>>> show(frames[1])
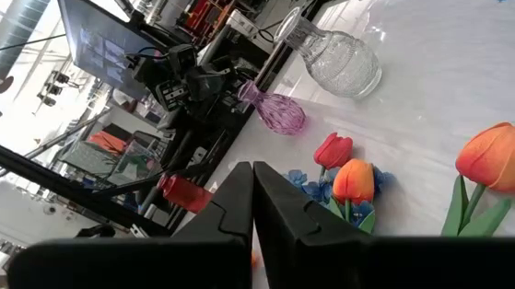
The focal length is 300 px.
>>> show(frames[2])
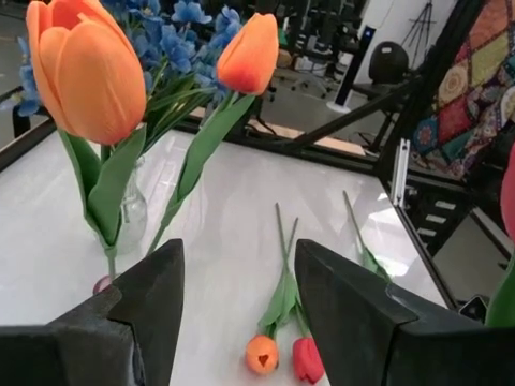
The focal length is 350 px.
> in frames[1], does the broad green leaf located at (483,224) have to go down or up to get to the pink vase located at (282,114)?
up
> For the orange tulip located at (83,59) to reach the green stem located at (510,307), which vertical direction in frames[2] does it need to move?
down
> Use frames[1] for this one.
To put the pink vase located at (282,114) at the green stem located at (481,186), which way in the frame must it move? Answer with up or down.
down
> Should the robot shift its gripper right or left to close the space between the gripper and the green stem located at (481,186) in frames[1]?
right
